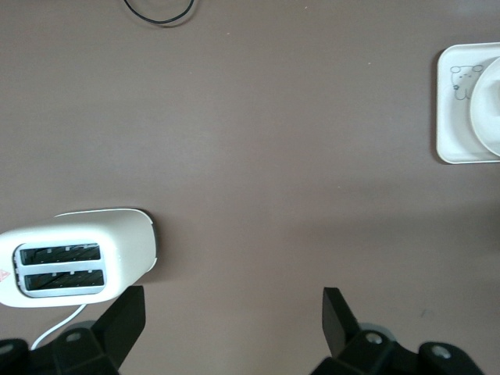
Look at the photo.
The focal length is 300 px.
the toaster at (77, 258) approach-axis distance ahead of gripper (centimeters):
33.2
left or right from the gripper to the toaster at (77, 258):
left
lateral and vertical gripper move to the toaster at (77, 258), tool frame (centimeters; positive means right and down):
[-28.3, 8.1]
